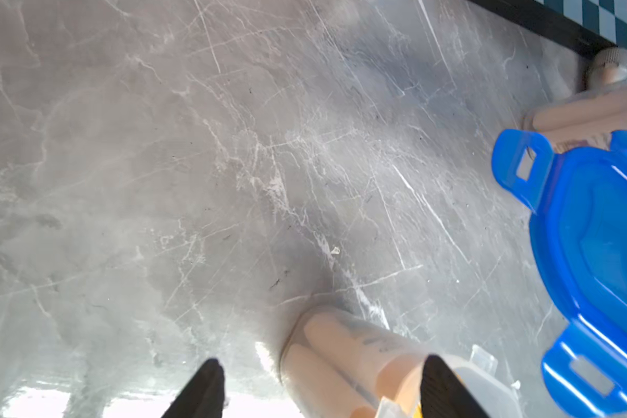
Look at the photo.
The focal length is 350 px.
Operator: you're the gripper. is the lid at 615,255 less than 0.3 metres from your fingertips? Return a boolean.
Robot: True
